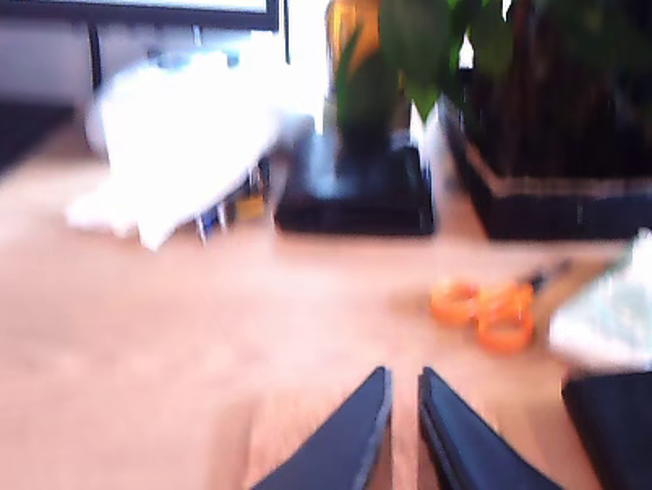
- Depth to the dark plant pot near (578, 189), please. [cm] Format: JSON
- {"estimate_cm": 40.0}
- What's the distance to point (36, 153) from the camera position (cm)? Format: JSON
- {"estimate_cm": 53.0}
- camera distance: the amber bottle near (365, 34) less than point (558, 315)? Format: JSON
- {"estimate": false}
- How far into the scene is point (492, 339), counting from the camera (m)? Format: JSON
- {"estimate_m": 0.341}
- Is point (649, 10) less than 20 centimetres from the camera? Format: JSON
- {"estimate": false}
